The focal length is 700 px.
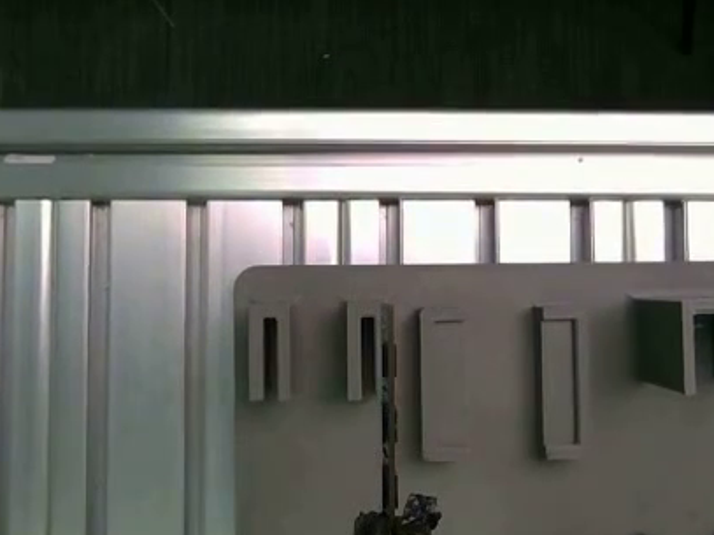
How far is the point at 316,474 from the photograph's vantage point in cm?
27.7

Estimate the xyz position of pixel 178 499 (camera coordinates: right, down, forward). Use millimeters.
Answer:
(-72, 93, 281)

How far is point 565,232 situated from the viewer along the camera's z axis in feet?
0.945

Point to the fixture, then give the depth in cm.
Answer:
(520, 518), 27.9 cm

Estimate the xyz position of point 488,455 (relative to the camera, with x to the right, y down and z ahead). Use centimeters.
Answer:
(5.2, 7.5, 27.9)

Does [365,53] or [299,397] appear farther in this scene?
[365,53]

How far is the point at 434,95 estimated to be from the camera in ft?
3.640

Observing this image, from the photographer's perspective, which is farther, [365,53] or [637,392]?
[365,53]

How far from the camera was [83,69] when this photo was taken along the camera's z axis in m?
1.092

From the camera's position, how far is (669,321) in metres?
0.254

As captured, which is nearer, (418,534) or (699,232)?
(418,534)

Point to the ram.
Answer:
(390, 421)

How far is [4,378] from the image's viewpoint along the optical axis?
27.8 cm

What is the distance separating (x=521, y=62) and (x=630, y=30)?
18.8cm

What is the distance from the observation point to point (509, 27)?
1.114 m

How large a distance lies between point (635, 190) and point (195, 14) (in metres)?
0.966

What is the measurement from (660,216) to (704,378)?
68 millimetres

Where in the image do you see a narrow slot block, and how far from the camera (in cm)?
(364, 349), 26.7 cm

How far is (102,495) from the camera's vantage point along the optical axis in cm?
28.0

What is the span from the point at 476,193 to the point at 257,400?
0.400 feet
